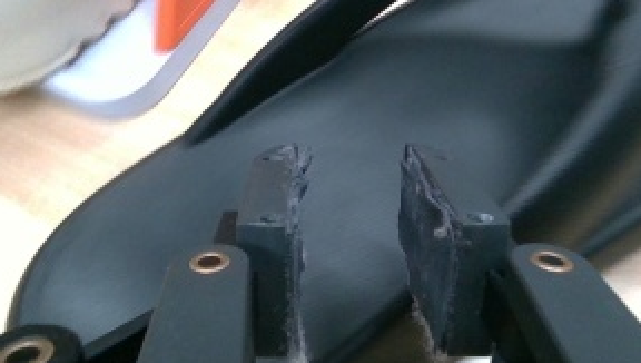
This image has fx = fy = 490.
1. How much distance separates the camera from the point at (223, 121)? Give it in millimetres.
That's 158 millimetres.
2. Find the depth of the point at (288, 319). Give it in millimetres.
Roughly 75 millimetres from the viewpoint.
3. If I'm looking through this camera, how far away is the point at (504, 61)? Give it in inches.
Depth: 5.4 inches.
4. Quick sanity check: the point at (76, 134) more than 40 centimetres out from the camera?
No.
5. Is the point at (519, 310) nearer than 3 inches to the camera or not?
Yes.
